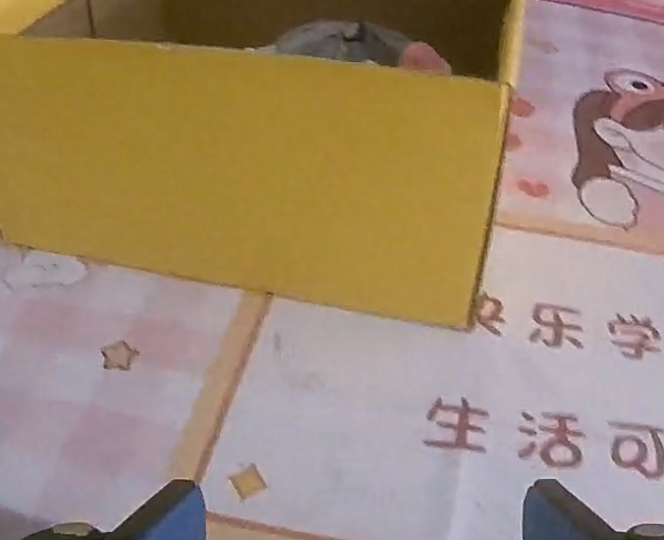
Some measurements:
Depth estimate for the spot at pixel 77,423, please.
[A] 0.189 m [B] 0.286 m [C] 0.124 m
[B]
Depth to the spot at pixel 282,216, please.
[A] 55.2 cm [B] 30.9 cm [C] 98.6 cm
[B]
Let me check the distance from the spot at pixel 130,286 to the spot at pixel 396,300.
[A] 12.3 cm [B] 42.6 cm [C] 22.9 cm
[A]
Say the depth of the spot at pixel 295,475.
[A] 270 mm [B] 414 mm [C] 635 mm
[A]
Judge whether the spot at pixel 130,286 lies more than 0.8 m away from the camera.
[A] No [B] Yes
[A]
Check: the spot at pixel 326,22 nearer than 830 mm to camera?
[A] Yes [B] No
[A]
